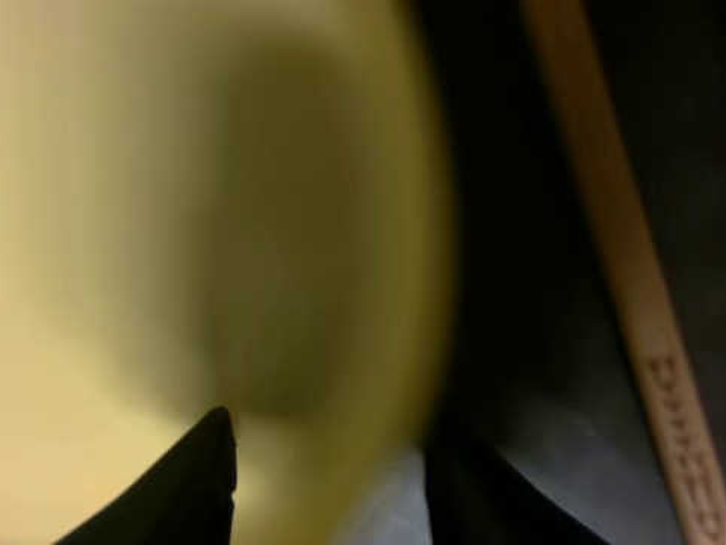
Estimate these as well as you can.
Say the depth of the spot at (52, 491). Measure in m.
roughly 0.108 m
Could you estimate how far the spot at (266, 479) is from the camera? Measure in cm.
roughly 10.2 cm
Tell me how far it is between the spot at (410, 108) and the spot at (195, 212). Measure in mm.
roughly 44 mm
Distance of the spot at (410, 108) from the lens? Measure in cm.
roughly 8.7 cm
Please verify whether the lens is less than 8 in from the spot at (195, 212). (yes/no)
yes
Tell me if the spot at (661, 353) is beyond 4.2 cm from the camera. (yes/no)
yes
